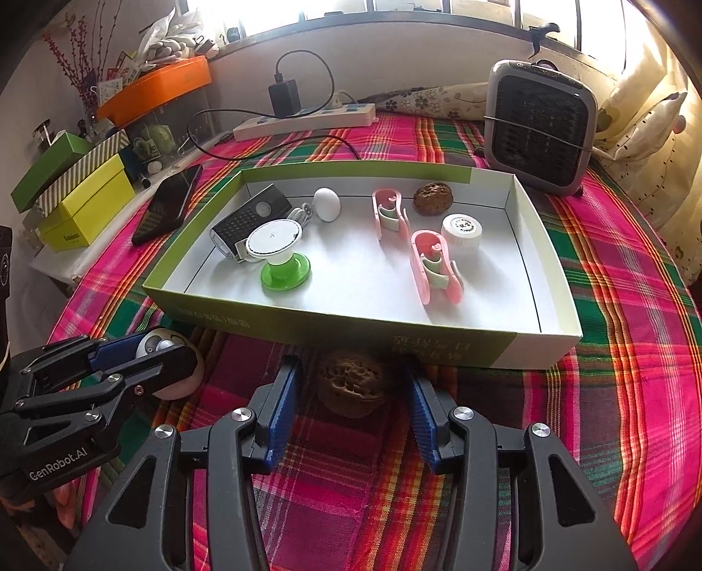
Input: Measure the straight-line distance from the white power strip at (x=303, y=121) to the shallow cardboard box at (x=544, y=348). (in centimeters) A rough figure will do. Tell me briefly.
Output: ~44cm
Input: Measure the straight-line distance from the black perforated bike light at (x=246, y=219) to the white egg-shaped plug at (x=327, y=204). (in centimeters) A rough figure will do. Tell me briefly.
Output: ~6cm
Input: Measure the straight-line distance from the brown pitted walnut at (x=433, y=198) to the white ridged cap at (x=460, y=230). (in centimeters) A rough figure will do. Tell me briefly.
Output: ~4cm
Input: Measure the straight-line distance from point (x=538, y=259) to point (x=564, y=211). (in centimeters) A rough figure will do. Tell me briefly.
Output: ~13cm
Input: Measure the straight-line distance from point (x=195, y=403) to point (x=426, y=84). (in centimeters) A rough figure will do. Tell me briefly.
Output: ~56cm
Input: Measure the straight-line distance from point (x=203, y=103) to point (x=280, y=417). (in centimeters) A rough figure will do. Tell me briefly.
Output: ~67cm
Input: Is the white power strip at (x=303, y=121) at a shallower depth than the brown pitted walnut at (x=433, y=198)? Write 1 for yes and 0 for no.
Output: 0
